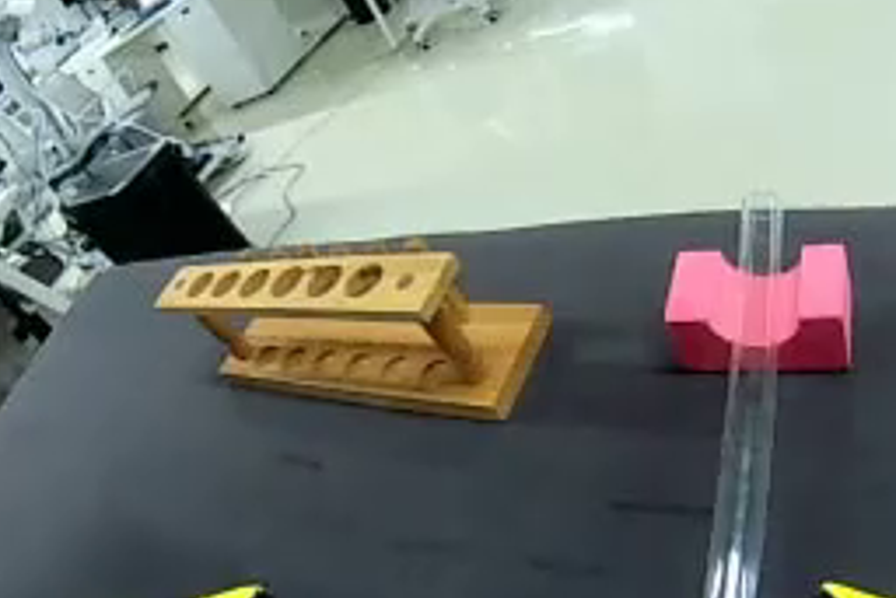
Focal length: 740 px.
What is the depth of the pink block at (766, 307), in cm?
32.2
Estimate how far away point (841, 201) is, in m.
1.548
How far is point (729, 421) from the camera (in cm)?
31.4
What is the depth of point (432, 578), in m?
0.321
